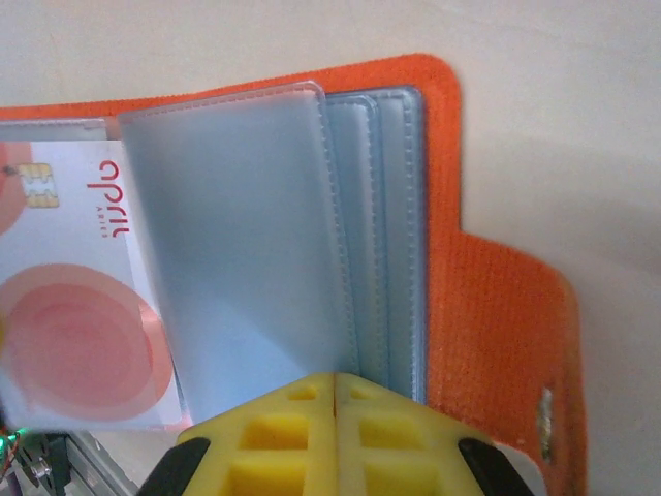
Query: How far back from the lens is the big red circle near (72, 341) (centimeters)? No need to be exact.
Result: Depth: 12 centimeters.
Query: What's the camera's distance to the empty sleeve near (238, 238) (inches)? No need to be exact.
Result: The camera is 4 inches from the empty sleeve near (238, 238).
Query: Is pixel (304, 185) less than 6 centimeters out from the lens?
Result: No
